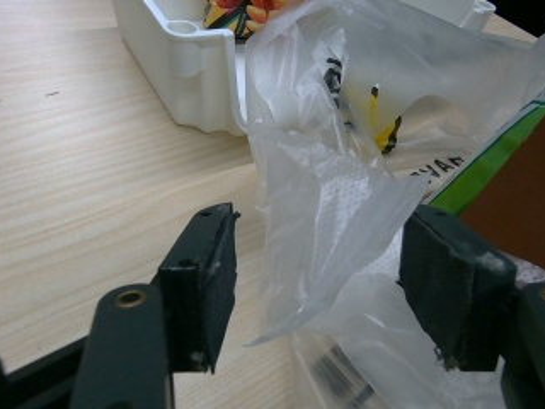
Q: What is the depth value of the spot at <166, 304>?
A: Approx. 7.3 cm.
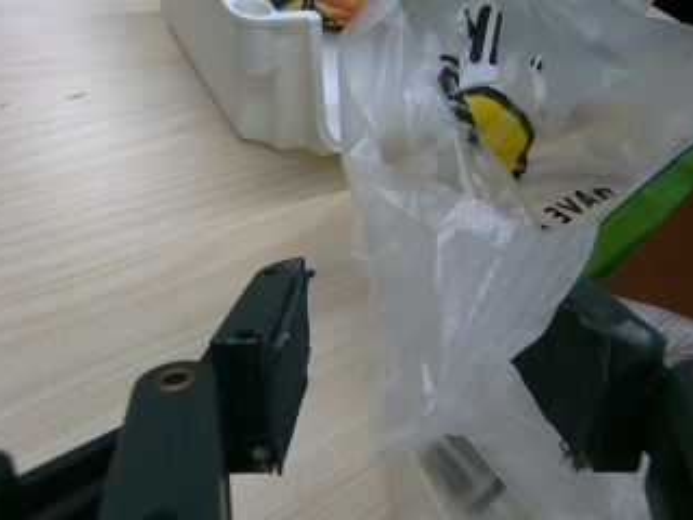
Q: What is the depth value of the spot at <141, 313>?
A: Approx. 18.9 cm.
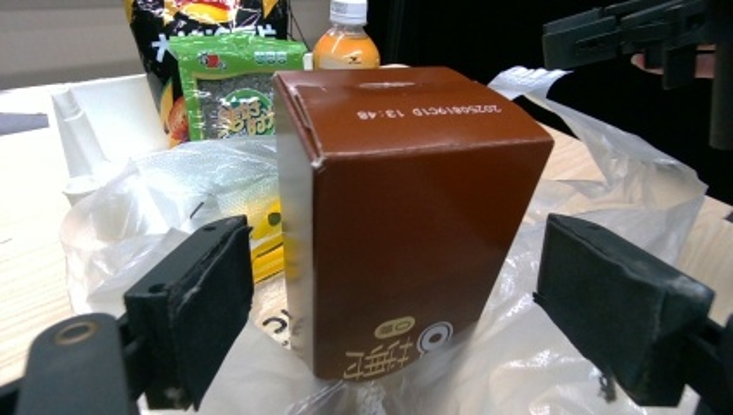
Q: What is the depth value of the spot at <414, 21>?
A: Approx. 150.0 cm.
